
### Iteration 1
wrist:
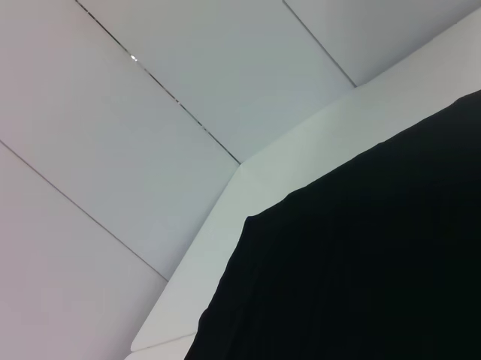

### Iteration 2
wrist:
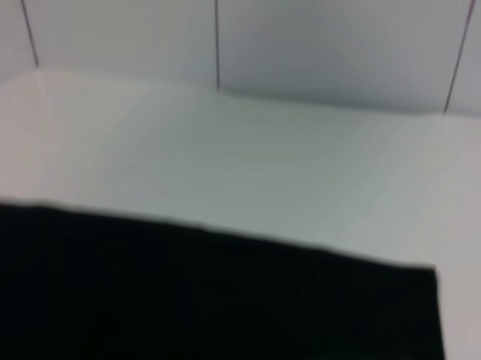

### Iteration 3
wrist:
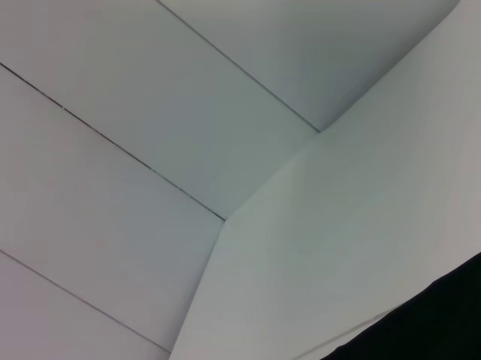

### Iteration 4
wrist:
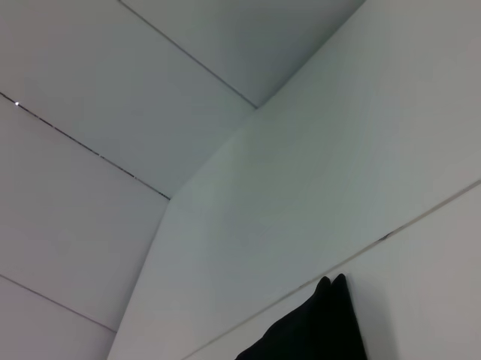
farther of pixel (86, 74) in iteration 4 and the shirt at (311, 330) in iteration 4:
pixel (86, 74) in iteration 4
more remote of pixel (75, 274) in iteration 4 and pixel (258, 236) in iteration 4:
pixel (75, 274) in iteration 4
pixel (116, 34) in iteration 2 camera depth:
33 inches
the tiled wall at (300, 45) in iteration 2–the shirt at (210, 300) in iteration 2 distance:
20 inches
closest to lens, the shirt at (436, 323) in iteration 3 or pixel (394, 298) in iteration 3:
the shirt at (436, 323) in iteration 3
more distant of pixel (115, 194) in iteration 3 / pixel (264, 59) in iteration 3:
pixel (115, 194) in iteration 3
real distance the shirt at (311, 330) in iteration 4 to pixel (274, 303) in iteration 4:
4 inches
